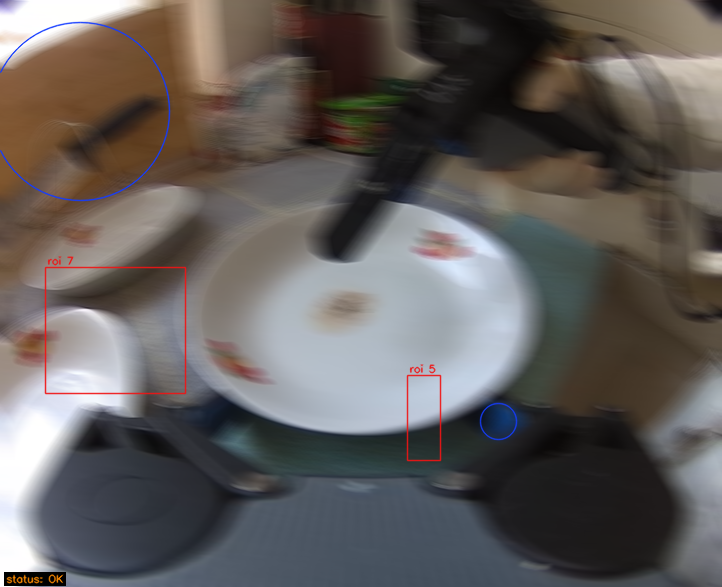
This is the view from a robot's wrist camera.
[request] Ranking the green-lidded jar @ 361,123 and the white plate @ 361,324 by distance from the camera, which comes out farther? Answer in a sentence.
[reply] The farther one is the green-lidded jar.
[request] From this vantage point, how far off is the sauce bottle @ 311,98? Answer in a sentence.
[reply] I'd say 438 millimeters.
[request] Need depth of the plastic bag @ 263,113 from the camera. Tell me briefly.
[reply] 409 millimeters.
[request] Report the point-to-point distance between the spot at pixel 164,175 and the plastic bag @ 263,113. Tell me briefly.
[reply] Around 190 millimeters.
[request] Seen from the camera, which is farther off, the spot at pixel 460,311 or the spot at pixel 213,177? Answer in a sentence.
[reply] The spot at pixel 213,177 sits farther back.
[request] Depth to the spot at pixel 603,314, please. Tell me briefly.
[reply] Somewhere near 298 millimeters.
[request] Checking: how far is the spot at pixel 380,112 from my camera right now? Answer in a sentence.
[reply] It's about 407 millimeters away.
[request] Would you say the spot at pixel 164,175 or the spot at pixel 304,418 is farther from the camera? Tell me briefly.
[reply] Looks like the spot at pixel 164,175.
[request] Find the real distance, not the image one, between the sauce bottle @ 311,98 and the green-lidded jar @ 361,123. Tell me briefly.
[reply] approx 99 millimeters
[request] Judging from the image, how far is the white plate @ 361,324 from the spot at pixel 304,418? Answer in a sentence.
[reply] It comes to 80 millimeters.
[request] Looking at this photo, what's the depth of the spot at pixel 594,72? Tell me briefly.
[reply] 120 millimeters, roughly.
